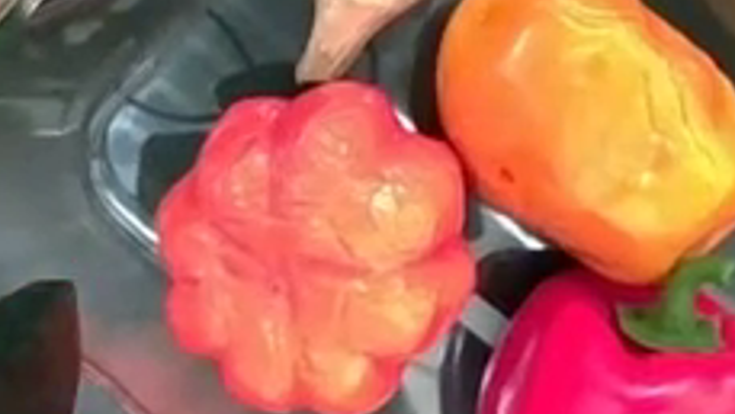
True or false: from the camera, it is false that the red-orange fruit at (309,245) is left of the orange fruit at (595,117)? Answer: False
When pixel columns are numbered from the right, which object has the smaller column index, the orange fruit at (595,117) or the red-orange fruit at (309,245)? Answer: The orange fruit
